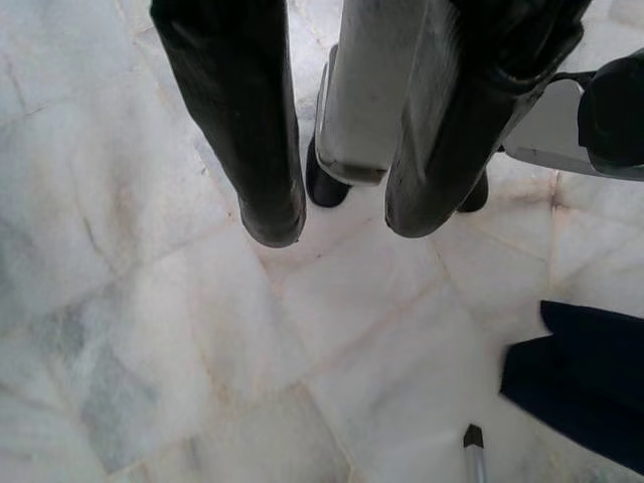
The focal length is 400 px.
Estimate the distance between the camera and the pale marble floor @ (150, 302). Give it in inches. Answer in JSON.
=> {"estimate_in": 24.1}
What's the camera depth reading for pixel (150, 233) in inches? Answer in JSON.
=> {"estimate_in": 24.0}
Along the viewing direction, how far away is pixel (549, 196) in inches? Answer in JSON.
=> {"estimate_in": 25.5}
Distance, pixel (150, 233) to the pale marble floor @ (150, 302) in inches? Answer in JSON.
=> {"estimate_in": 4.1}
